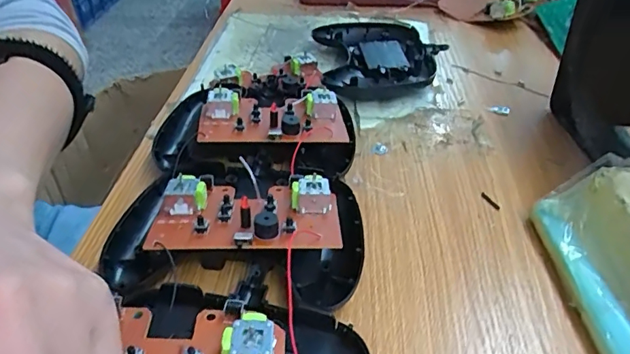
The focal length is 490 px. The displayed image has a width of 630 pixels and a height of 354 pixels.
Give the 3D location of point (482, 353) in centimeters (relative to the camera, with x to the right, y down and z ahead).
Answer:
(7.4, 7.7, 21.5)

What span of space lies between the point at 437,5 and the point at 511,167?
11.02 inches

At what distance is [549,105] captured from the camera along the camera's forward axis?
14.83 inches

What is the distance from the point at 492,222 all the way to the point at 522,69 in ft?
0.68

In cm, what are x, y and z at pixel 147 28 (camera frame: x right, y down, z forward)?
(-77.4, -68.6, 227.2)

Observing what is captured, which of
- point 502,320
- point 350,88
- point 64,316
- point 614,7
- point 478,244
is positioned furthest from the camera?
point 350,88

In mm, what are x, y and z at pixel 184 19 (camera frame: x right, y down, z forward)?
(-626, -757, 2355)

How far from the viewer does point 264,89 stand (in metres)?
0.37

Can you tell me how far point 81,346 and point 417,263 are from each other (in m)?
0.17

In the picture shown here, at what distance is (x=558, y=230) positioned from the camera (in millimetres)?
255

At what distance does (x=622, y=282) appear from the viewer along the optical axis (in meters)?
0.22

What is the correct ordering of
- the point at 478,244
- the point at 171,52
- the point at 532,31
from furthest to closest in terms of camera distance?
1. the point at 171,52
2. the point at 532,31
3. the point at 478,244

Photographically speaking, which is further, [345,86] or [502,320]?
[345,86]

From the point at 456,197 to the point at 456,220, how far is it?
2.1 cm

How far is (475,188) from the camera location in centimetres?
30.0

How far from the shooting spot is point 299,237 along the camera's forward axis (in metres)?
0.23

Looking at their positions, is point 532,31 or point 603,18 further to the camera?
point 532,31

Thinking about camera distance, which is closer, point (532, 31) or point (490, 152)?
point (490, 152)

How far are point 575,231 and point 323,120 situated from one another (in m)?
0.16

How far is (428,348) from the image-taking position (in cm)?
21.6

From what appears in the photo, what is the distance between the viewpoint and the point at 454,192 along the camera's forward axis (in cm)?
29.9

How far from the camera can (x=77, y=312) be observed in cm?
14.1
